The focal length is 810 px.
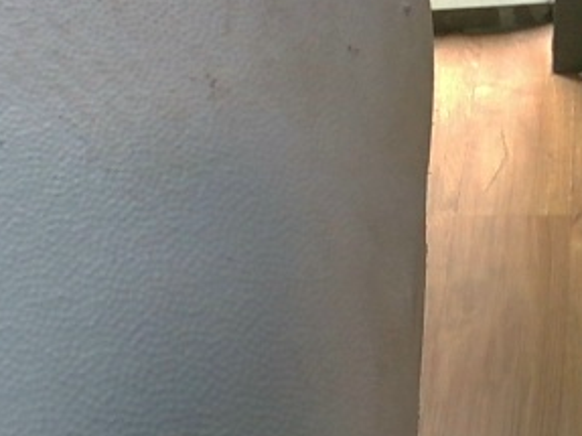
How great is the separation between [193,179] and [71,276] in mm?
12

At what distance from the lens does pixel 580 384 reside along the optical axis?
618 mm

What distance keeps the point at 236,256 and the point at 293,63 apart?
0.057 feet

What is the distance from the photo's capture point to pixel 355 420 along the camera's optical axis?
6.7cm

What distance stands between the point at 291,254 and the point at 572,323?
63.9cm

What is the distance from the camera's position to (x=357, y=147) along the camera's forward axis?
72 mm

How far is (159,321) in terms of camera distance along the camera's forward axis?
0.203 ft

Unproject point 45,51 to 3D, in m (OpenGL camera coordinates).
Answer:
(-0.020, 0.013, -0.066)

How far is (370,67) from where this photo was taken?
0.244 feet

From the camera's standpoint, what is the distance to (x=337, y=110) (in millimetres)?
71

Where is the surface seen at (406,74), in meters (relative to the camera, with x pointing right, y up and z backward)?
(0.011, 0.013, -0.078)

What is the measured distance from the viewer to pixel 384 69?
0.247 feet

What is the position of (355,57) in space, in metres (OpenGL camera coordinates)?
(0.006, 0.014, -0.073)

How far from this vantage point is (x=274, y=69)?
6.9cm

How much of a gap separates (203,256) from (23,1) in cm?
2.5

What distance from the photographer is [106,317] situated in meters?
0.061

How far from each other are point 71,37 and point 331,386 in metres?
0.035
